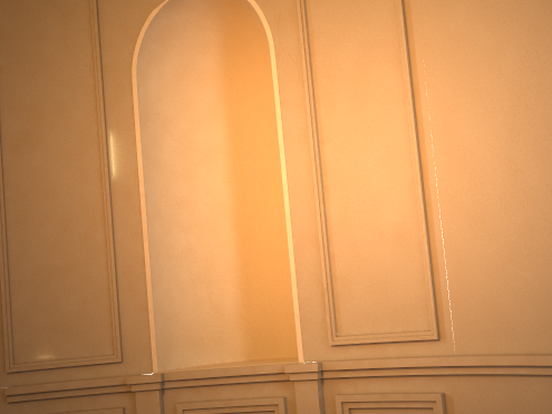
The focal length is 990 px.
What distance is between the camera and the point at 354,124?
5309 mm

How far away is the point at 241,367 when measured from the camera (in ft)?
18.5

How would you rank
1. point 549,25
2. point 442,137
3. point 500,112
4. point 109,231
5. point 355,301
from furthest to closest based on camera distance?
point 109,231 > point 355,301 > point 442,137 > point 500,112 > point 549,25

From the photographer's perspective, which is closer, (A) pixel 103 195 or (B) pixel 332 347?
(B) pixel 332 347

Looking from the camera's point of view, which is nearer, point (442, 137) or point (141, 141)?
point (442, 137)

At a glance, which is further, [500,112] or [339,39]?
[339,39]

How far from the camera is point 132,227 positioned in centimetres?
597

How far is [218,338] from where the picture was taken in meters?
6.17

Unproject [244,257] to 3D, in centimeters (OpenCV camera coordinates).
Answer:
(-19, 31, 620)

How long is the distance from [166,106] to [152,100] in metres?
0.11

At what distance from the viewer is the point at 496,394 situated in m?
4.64

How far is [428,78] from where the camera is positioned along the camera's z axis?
4949 mm

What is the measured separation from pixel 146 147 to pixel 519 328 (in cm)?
260

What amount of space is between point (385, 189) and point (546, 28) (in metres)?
1.28

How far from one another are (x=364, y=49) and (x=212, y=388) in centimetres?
212

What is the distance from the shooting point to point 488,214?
15.3 feet

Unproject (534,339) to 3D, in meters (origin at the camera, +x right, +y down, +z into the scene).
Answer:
(1.17, 0.60, 4.43)

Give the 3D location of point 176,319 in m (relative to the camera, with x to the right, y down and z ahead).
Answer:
(-0.60, 0.68, 6.06)

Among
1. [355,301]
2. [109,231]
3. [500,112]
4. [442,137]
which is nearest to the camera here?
[500,112]

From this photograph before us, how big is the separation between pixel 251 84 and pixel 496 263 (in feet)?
7.41

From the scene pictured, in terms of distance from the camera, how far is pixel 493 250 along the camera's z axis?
464cm

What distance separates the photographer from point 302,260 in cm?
550

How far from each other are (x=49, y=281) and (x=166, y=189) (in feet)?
2.90
